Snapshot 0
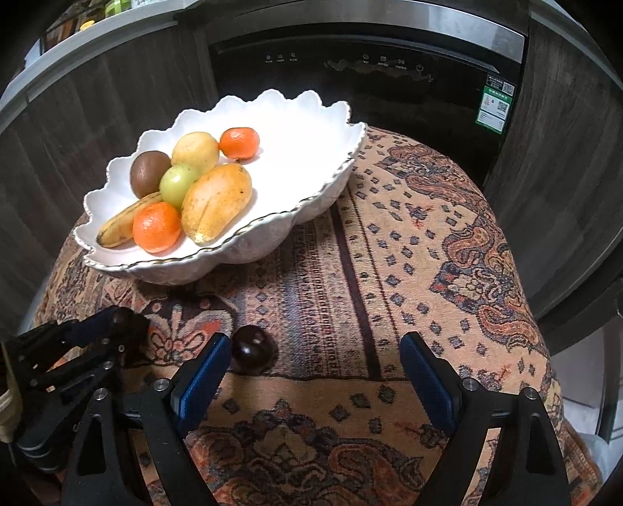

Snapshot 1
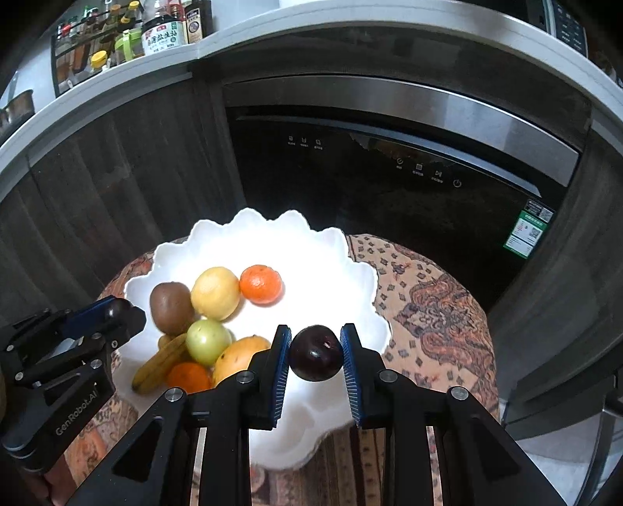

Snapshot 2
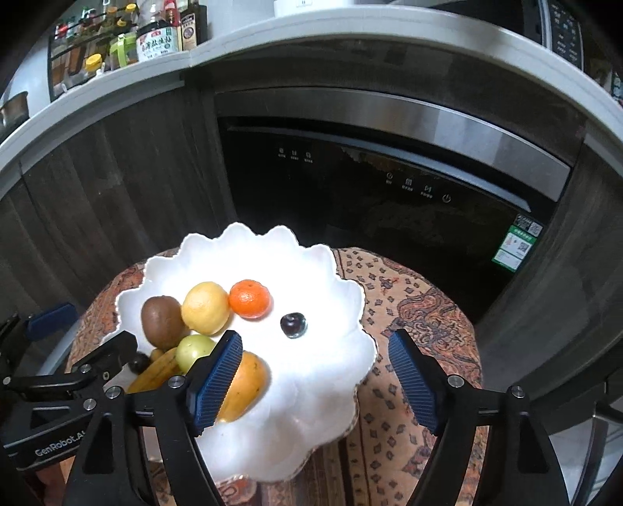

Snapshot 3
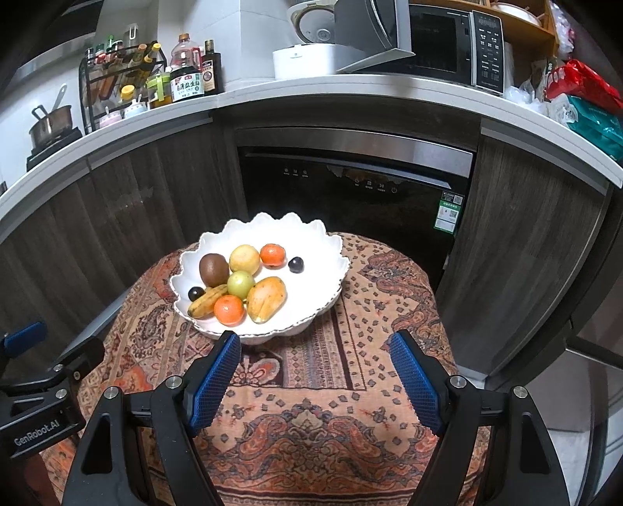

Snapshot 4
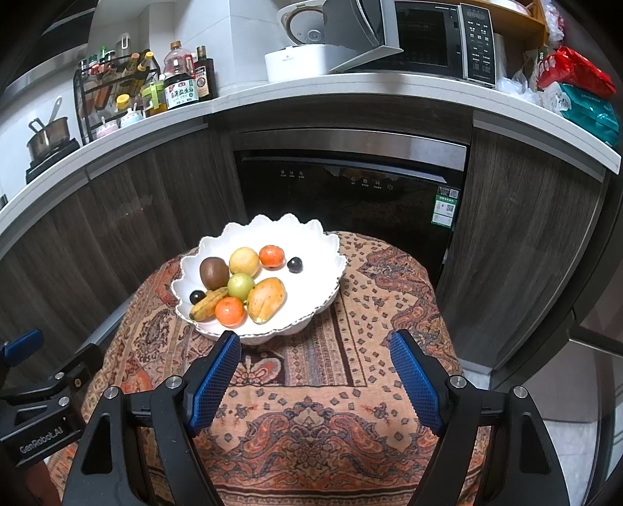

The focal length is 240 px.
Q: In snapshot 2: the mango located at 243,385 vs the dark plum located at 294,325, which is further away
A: The dark plum is deeper.
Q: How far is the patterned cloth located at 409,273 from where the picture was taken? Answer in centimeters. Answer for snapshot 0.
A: I'd say 16.4cm.
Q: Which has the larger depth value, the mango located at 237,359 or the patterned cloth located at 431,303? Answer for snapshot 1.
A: The patterned cloth, I'd say.
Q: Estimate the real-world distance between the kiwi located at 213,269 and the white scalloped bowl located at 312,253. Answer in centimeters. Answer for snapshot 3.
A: My estimate is 17.6cm.
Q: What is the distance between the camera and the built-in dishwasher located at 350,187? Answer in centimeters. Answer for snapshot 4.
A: 51.0cm.
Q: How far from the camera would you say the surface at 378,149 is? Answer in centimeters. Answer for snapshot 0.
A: 26.7cm from the camera.
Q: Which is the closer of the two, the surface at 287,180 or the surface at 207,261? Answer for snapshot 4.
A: Should be the surface at 207,261.
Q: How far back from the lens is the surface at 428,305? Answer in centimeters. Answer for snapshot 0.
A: About 14.9cm.
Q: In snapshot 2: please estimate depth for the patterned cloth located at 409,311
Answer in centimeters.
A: Looks like 28.1cm.
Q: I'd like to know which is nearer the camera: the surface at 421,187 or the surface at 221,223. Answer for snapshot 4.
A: The surface at 421,187, it seems.
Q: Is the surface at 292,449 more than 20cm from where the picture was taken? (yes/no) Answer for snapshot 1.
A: No.
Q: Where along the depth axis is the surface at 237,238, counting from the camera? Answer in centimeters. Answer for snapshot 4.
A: Somewhere near 46.6cm.
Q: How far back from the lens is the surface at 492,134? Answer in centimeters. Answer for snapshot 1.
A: It's 18.4cm away.
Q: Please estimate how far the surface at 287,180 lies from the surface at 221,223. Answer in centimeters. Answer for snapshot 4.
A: 27.6cm
